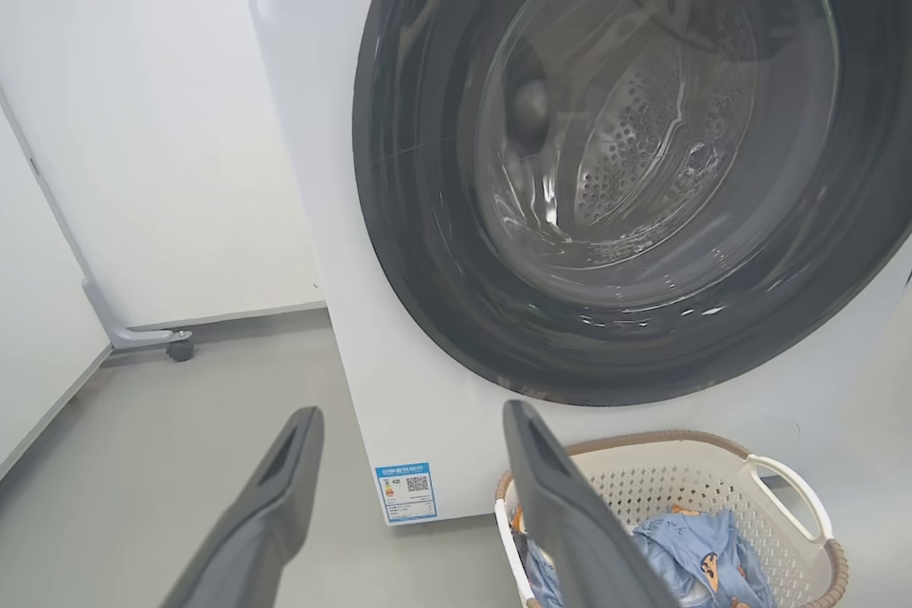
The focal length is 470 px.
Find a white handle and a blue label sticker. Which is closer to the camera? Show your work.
White handle: pixel (766, 462), depth ≈ 46.1 cm
Blue label sticker: pixel (404, 481), depth ≈ 57.2 cm
Depths: 46.1 < 57.2
Closer to the camera: white handle
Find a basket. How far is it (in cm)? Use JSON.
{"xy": [649, 470], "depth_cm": 54.6}
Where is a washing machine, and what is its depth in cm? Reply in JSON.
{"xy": [618, 181], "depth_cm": 43.6}
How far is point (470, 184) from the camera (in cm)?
40.2
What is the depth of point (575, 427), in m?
0.528
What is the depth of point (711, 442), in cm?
51.3
